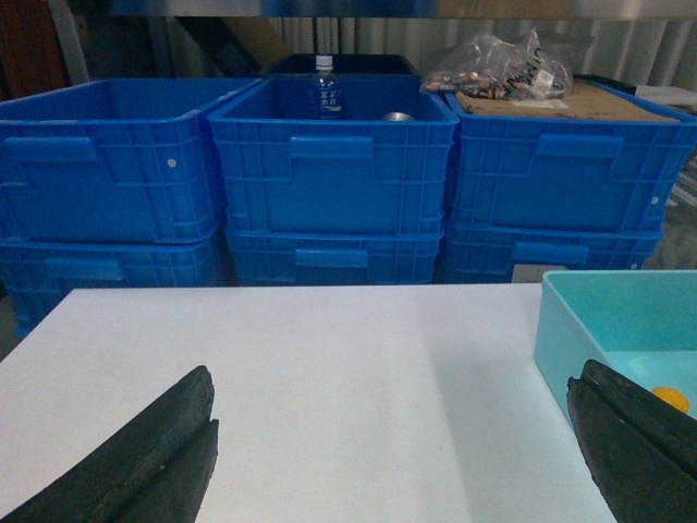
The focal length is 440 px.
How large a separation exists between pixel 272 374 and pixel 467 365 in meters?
0.204

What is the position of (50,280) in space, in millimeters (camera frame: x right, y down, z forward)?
(-427, 11, 606)

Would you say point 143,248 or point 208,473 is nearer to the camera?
point 208,473

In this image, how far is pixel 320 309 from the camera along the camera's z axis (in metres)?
0.548

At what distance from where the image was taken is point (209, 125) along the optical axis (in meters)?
0.560

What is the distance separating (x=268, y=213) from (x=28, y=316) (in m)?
0.394

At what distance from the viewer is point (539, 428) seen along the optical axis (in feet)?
1.283

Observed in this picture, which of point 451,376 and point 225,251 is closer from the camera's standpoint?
point 451,376

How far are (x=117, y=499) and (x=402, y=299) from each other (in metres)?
0.512

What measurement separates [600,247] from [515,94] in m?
0.297

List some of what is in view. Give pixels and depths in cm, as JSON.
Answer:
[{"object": "table", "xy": [328, 372], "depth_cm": 45.7}]

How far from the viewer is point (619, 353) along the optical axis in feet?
1.557

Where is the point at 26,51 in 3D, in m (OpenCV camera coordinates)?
(-0.618, -0.413, 0.817)

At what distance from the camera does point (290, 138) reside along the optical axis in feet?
1.759

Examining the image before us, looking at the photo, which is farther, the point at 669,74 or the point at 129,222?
the point at 669,74

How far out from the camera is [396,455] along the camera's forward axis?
0.368m

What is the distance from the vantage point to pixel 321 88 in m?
0.815

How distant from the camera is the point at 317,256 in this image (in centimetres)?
61.6
